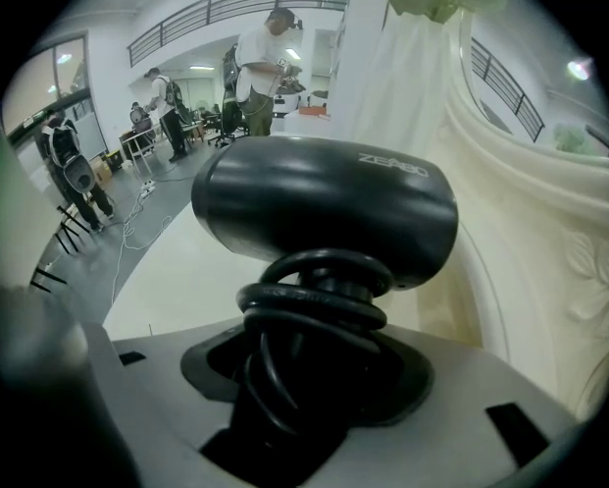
<question>is pixel column 304, row 317 closer than 5 in to the camera
Return a boolean.</question>
<answer>True</answer>
<question>is pixel column 381, row 319 closer than 5 in to the camera
Return a boolean.</question>
<answer>True</answer>
<question>is pixel column 223, row 191 closer than 6 in to the camera
Return a boolean.</question>
<answer>True</answer>
<question>is pixel column 204, row 178 closer than 2 in to the camera
Return a boolean.</question>
<answer>False</answer>
<question>is pixel column 210, row 173 closer than 1 in to the camera
Return a boolean.</question>
<answer>False</answer>
<question>is pixel column 292, row 299 closer than 5 in to the camera
Return a boolean.</question>
<answer>True</answer>
<question>Camera-to-pixel column 269, row 200 range? Answer in inches. Reply in plain English.</question>
<answer>Its depth is about 2.6 in.</answer>
<question>Say how far pixel column 210, row 173 is from pixel column 269, row 200. Answer in inches. Reply in plain English.</question>
<answer>About 1.6 in apart.</answer>
